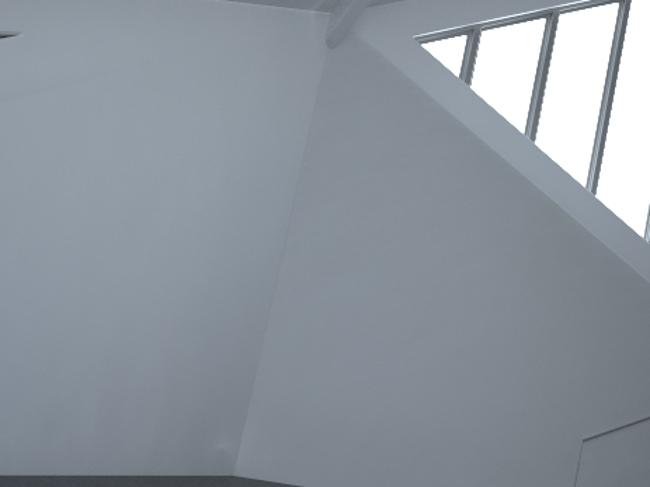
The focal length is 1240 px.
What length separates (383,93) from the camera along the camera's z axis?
16.5 m

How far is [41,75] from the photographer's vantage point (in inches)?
424

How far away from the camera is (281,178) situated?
15.5 meters

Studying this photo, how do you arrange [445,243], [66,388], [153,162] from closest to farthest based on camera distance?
[66,388]
[153,162]
[445,243]

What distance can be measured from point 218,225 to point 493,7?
5.69 metres

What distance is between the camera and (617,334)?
18.2 meters

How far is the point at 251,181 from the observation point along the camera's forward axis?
1474 cm

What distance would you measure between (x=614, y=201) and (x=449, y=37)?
12.4 feet

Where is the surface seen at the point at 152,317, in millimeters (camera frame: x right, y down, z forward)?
(-1778, 767, 13100)

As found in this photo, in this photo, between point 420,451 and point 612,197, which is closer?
point 420,451

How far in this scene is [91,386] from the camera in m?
12.2

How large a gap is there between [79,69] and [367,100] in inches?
230

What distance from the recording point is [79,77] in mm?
11227

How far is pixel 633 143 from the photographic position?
19.2 metres

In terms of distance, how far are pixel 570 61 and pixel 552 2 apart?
1231 mm

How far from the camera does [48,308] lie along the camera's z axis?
447 inches

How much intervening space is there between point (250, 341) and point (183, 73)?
3922 millimetres

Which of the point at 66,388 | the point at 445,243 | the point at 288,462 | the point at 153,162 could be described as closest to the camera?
the point at 66,388

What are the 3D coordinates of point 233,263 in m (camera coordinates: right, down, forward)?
(-1.05, 0.23, 14.63)

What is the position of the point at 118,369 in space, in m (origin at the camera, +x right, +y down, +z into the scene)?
(-2.05, 1.26, 12.65)

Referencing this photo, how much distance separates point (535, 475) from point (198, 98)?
7.76m

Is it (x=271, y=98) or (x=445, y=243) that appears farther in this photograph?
(x=445, y=243)

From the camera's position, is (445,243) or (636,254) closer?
(445,243)
